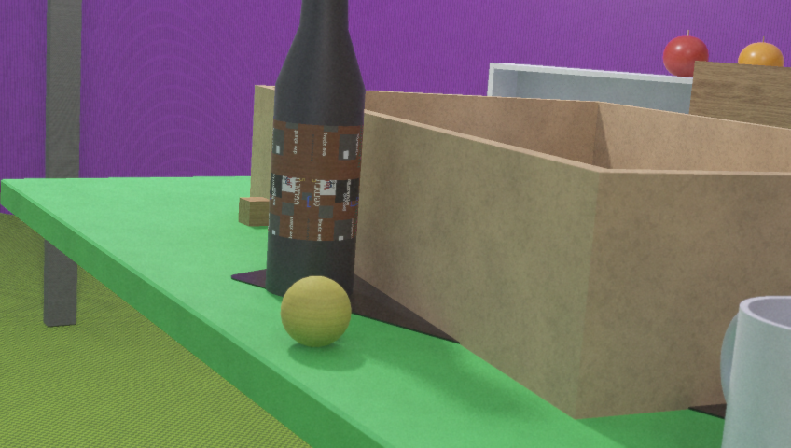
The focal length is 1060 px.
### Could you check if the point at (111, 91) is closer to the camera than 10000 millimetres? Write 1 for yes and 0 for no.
1

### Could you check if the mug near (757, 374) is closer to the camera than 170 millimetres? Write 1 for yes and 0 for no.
0

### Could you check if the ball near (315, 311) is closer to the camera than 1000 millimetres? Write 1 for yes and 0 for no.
1

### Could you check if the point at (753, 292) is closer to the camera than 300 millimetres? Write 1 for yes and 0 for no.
0

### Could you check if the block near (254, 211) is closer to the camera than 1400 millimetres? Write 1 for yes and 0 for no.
1

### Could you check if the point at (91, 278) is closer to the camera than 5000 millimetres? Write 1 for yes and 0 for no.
1

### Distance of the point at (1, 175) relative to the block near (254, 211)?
3642 millimetres

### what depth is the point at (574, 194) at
509 millimetres

